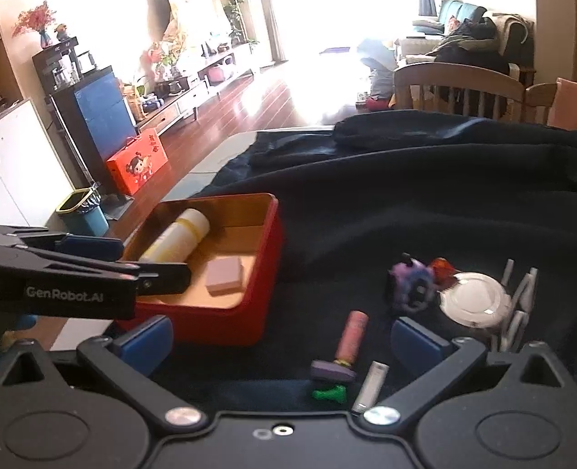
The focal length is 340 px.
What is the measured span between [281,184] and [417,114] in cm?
30.2

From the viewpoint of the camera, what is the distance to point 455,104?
3.356 ft

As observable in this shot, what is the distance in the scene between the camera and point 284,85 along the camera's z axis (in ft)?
12.260

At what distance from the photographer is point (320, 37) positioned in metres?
4.204

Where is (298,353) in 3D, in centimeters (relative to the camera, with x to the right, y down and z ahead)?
(1.0, 11.7, 31.8)

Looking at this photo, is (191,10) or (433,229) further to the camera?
(191,10)

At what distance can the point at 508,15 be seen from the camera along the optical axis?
1.434 meters

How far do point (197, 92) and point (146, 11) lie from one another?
1.074 meters

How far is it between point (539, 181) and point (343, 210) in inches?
12.78

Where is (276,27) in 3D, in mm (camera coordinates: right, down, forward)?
(-167, -2957, 4189)

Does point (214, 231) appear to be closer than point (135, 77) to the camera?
Yes

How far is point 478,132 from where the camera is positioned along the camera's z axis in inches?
18.86

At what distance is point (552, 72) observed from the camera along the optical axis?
4.775ft

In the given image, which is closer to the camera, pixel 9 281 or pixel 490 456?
pixel 490 456

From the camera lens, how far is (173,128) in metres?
3.172

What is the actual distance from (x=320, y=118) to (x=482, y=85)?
200.8cm

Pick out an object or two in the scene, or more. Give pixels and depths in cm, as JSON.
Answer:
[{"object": "orange gift box", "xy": [137, 167], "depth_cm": 227.2}]

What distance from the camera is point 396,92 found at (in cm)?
101.8
